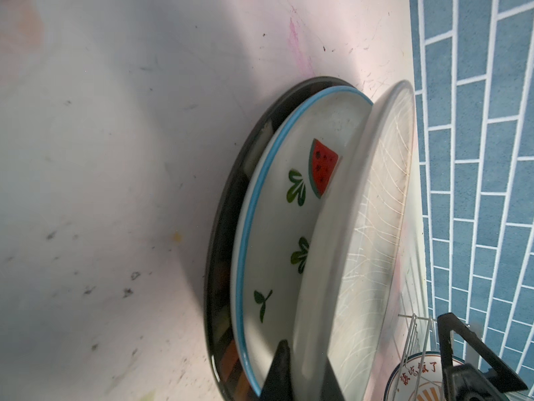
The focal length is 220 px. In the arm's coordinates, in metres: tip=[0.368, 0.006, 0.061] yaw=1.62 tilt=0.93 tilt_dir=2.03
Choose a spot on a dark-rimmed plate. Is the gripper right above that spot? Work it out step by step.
Dark-rimmed plate: pixel (221, 250)
Going straight down, the gripper lands at: (226, 309)
Gap right in the picture ≈ -0.018 m
Gap up in the picture ≈ 0.039 m
Picture right, in the arm's axes = (cos(yaw), sin(yaw)) = (cos(1.62), sin(1.62)) = (-0.049, 0.999)
Picture up, in the arm's axes = (-sin(yaw), cos(yaw)) = (-0.999, -0.049)
Move = gap right · picture right + gap up · picture up = -0.018 · (-0.049, 0.999) + 0.039 · (-0.999, -0.049) = (-0.038, -0.020) m
Goal = tip + move = (0.368, 0.006) + (-0.038, -0.020) = (0.330, -0.014) m
Length of the move = √((-0.038)² + (-0.020)²) = 0.043 m
Lined up (within 0.02 m)? 0.043 ≥ 0.02, so no
